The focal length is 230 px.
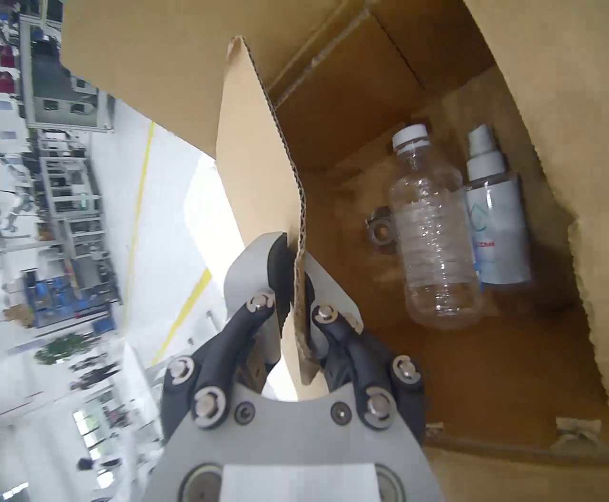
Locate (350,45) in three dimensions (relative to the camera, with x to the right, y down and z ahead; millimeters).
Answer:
(38, -143, 149)

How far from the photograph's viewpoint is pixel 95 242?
13.470 ft

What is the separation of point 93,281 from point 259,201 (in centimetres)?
565.8

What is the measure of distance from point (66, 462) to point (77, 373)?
1.636m

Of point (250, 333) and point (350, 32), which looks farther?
point (350, 32)

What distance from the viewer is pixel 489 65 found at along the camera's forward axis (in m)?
0.172

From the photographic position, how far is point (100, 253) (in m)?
4.263

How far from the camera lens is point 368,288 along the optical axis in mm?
284

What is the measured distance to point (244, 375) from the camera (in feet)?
0.242

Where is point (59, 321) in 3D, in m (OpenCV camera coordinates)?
(-4.838, 1.386, 4.298)

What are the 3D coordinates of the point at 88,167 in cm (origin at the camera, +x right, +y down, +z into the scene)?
(-369.0, -152.5, 381.5)

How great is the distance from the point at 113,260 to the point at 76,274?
2.496 feet

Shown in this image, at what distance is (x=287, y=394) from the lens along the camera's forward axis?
451 millimetres

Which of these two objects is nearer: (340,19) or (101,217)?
(340,19)

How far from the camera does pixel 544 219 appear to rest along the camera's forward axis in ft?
0.558

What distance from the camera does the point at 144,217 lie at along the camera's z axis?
251.7 cm

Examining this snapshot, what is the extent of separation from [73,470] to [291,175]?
6900mm

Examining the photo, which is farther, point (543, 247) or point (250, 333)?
point (543, 247)

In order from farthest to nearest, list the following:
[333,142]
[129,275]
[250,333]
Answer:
[129,275], [333,142], [250,333]

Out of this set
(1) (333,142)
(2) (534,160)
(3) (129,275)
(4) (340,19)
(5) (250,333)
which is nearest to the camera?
(5) (250,333)

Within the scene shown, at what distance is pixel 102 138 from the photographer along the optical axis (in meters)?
3.048

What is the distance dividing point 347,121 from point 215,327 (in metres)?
2.009

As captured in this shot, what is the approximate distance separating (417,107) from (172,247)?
2.389 meters
